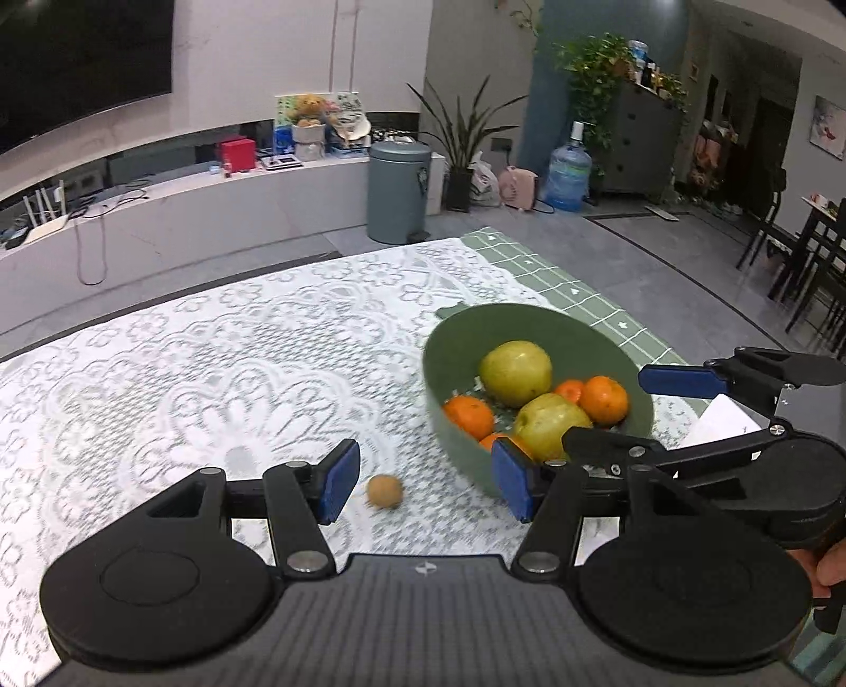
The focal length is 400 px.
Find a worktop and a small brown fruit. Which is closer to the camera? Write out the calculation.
Worktop: at (159, 381), depth ≈ 35.4 cm
Small brown fruit: at (385, 492), depth ≈ 27.7 cm
Compare the depths: 27.7 < 35.4
Closer to the camera: small brown fruit
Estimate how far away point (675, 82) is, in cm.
227.9
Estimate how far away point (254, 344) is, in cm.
41.5
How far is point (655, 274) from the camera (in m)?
1.741
